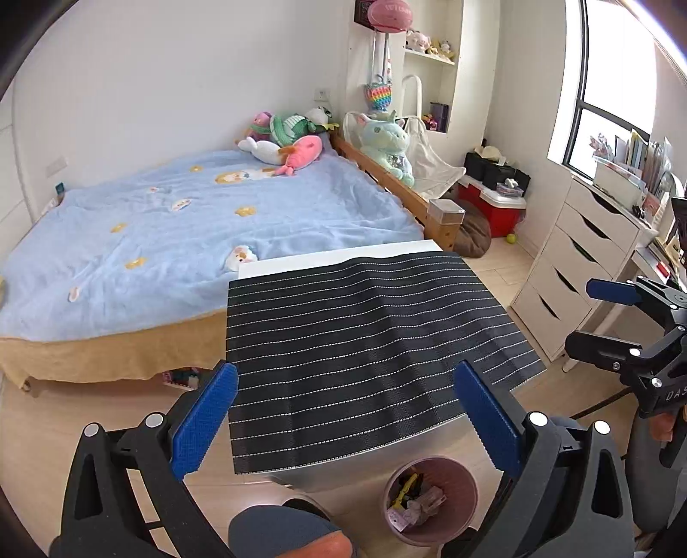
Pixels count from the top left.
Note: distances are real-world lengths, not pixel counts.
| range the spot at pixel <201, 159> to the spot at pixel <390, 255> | 127 cm |
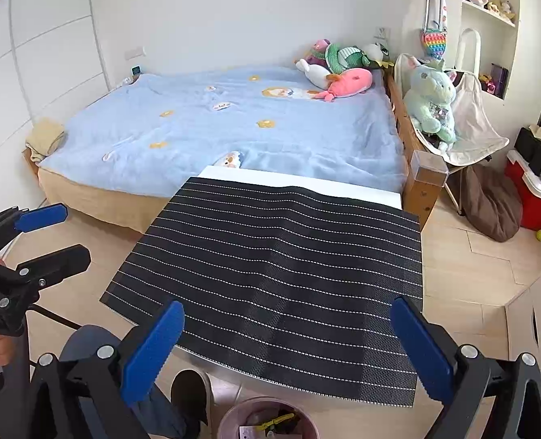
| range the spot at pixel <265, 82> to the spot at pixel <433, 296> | 130 cm |
